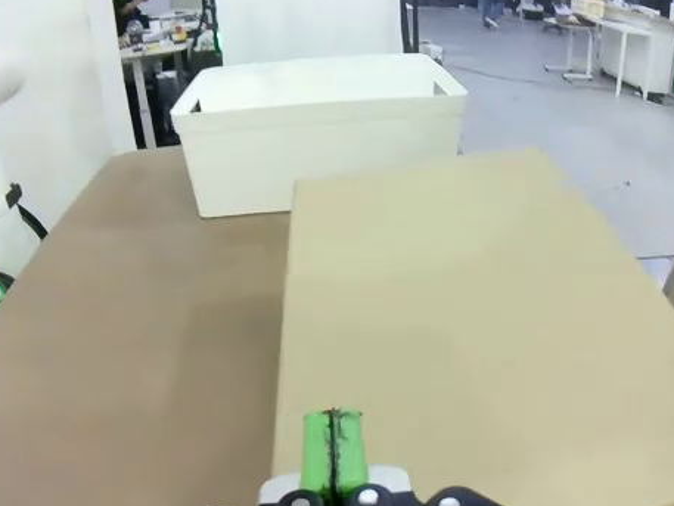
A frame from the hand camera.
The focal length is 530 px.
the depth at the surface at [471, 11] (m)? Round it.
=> 4.95 metres.
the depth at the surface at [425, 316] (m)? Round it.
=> 0.29 metres.
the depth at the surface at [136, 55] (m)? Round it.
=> 2.74 metres.
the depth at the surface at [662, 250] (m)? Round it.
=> 2.18 metres.
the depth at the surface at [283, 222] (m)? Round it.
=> 0.65 metres.
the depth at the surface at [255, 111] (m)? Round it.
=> 0.59 metres.
